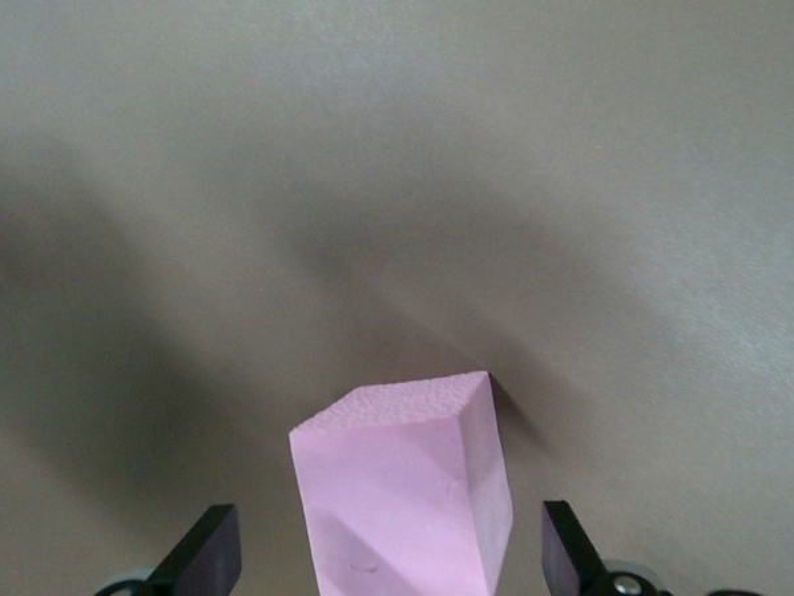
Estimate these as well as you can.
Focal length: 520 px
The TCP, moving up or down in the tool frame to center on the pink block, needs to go 0.017 m up.
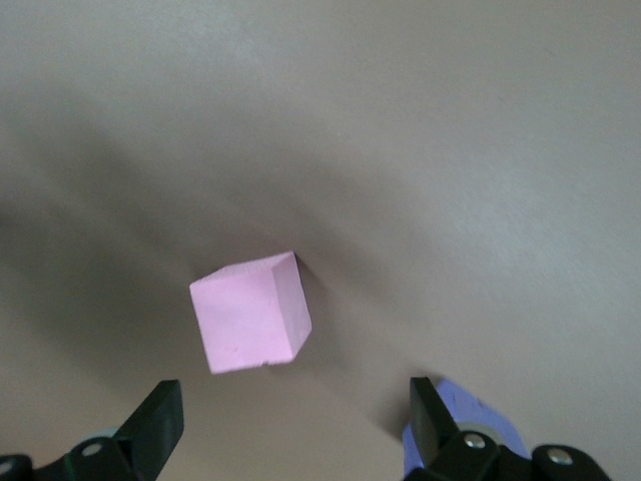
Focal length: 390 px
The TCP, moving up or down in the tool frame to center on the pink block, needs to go 0.011 m up.
